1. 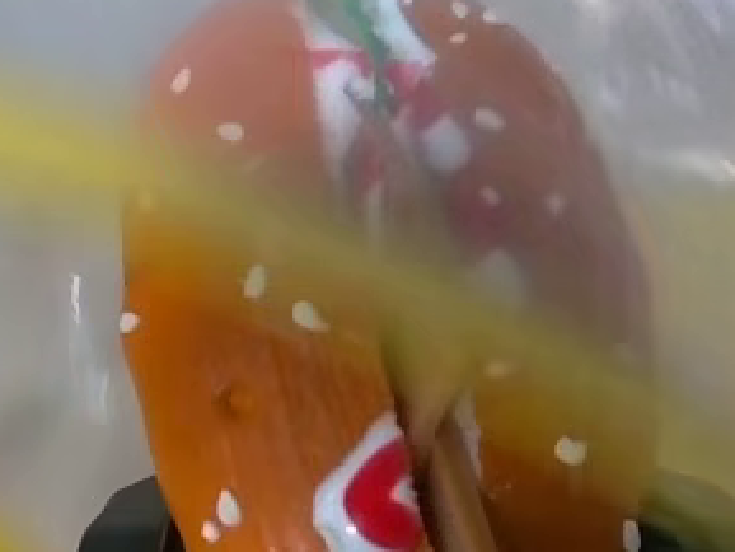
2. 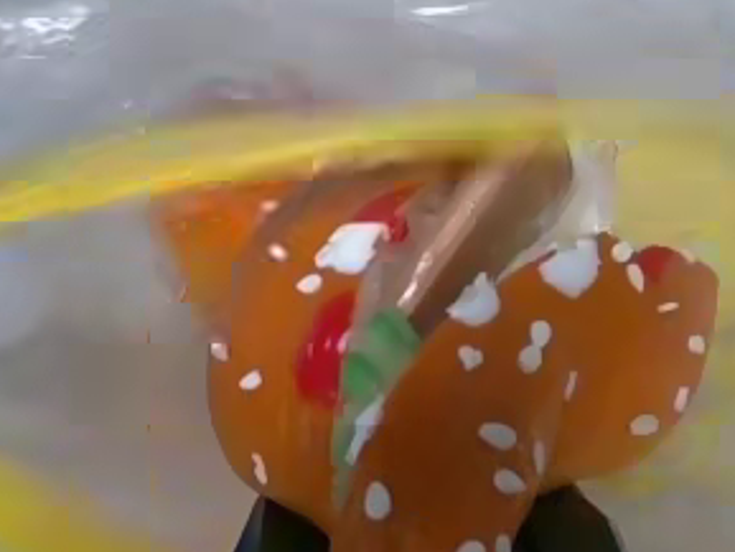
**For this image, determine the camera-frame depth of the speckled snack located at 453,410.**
Approximately 68 mm.

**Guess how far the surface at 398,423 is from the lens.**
69 mm from the camera.

